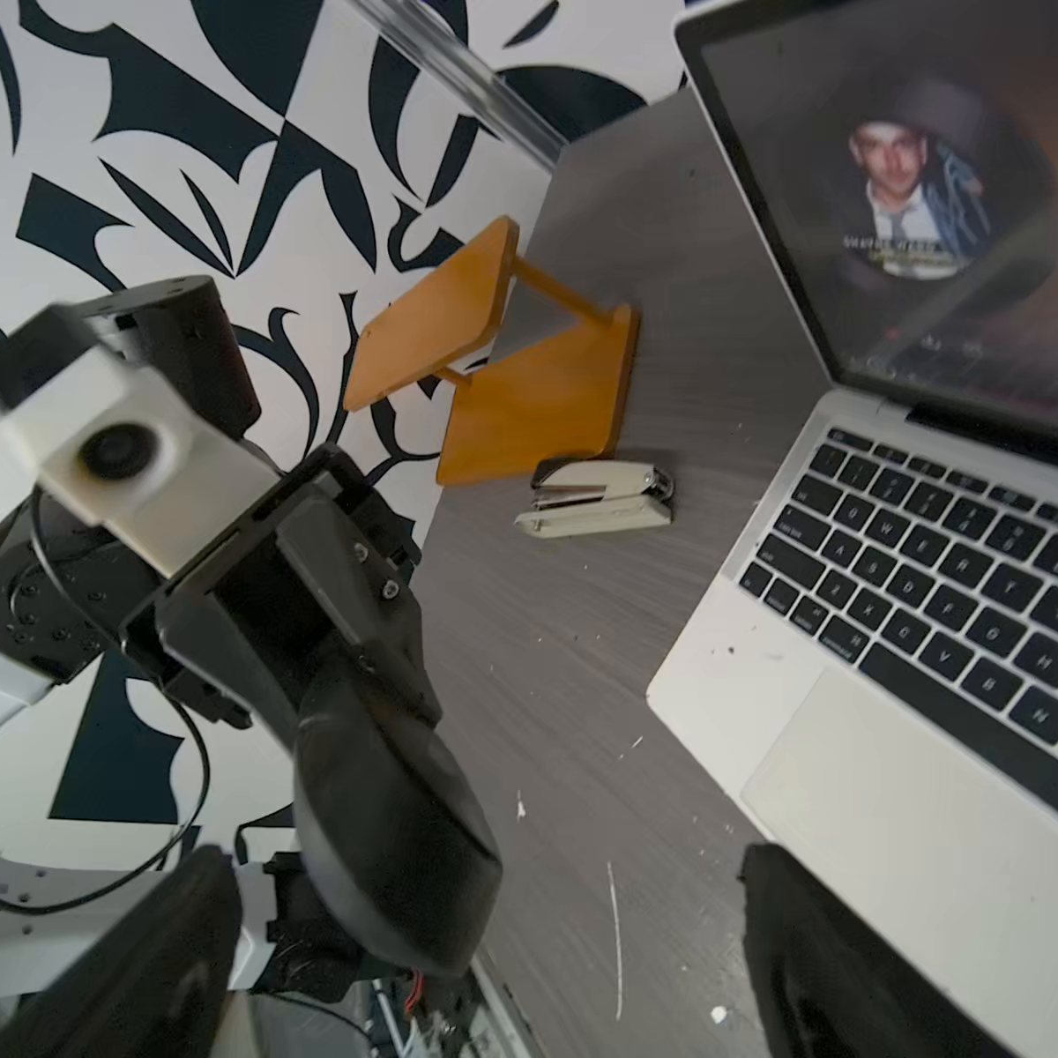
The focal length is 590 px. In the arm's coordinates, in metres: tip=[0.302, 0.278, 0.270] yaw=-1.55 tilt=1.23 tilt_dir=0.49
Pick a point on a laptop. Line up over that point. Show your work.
Laptop: at (1015, 677)
Going straight down, the gripper lands at: (1028, 900)
Error right in the image ≈ 0.024 m (measured parallel to the ground, though from here the point appears left of the landing spot)
Error up in the image ≈ 0.077 m
Image right, in the arm's axes = (cos(yaw), sin(yaw)) = (cos(-1.55), sin(-1.55)) = (0.021, -1.000)
Image up, in the arm's axes = (-sin(yaw), cos(yaw)) = (1.000, 0.021)
Move = error right × image right + error up × image up = 0.024 × (0.021, -1.000) + 0.077 × (1.000, 0.021) = (0.078, -0.022) m
Target = tip + move = (0.302, 0.278) + (0.078, -0.022) = (0.380, 0.256) m
Distance to move = √(0.078² + (-0.022)²) = 0.081 m
Already lined up (within 0.02 m)? 0.081 ≥ 0.02, so no
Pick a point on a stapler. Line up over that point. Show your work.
Stapler: at (592, 494)
Going straight down, the gripper lands at: (1028, 900)
Error right in the image ≈ -0.180 m
Error up in the image ≈ 0.261 m
Image right, in the arm's axes = (cos(yaw), sin(yaw)) = (cos(-1.55), sin(-1.55)) = (0.021, -1.000)
Image up, in the arm's axes = (-sin(yaw), cos(yaw)) = (1.000, 0.021)
Move = error right × image right + error up × image up = -0.180 × (0.021, -1.000) + 0.261 × (1.000, 0.021) = (0.257, 0.185) m
Target = tip + move = (0.302, 0.278) + (0.257, 0.185) = (0.559, 0.463) m
Distance to move = √(0.257² + 0.185²) = 0.317 m
Already lined up (within 0.02 m)? 0.317 ≥ 0.02, so no
